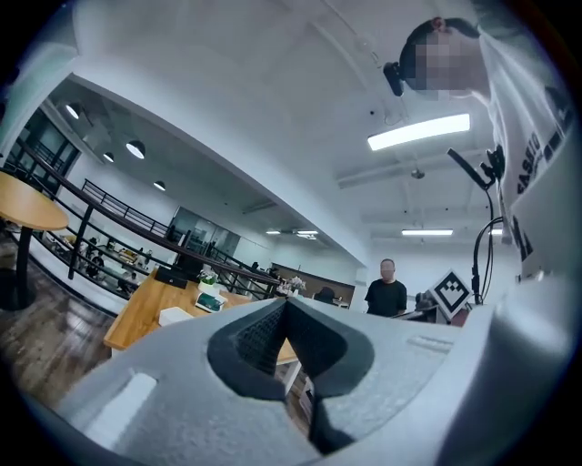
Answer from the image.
<question>What distance separates the container at [175, 316] from the surface at [369, 181]? Measure in m. Number only.</question>
<answer>3.52</answer>
<question>Find the depth of the surface at [181, 193]. Measure in m. Number only.</question>
<answer>5.25</answer>
<question>Does the camera see the surface at [369, 181] from a shorter distance than the container at [175, 316]? Yes or no?</question>
<answer>no</answer>
<question>Could you figure out which of the surface at [386, 188] and the surface at [188, 205] is farther away?</question>
<answer>surface at [188, 205]</answer>
